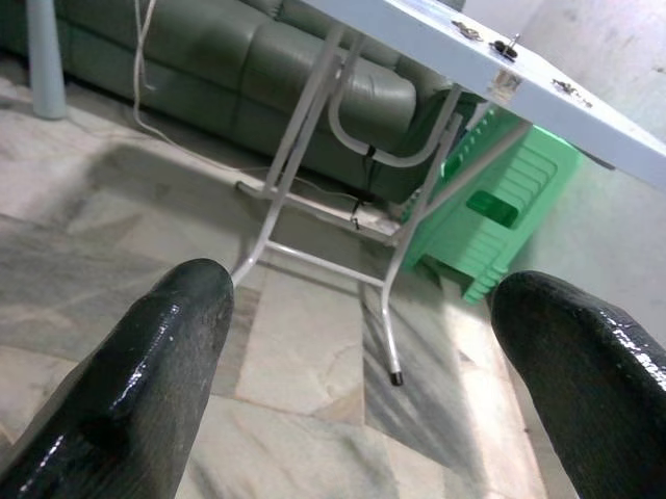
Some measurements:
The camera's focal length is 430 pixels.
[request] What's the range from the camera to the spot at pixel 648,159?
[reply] It's about 20.4 inches away.
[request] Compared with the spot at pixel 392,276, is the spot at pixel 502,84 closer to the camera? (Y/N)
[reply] Y.
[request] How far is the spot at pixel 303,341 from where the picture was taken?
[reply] 39.1 inches.
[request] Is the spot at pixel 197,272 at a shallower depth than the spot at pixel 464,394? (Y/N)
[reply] Y.
